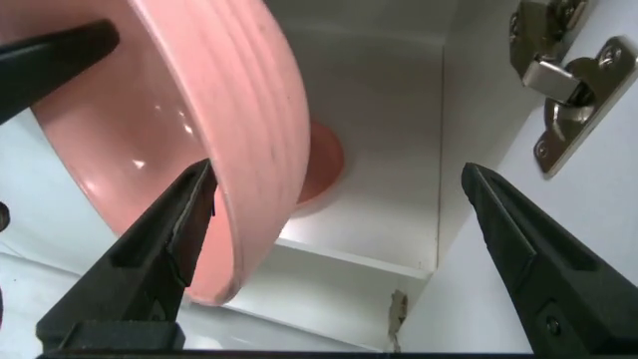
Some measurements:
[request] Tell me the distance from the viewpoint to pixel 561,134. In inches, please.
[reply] 5.0 inches
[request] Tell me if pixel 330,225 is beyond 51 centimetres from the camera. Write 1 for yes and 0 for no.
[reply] 0
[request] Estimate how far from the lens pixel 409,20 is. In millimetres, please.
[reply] 596 millimetres
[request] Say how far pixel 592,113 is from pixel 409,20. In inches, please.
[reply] 22.1 inches
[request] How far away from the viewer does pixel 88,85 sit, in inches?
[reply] 7.3 inches
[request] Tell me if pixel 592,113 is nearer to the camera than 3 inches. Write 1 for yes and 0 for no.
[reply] 0
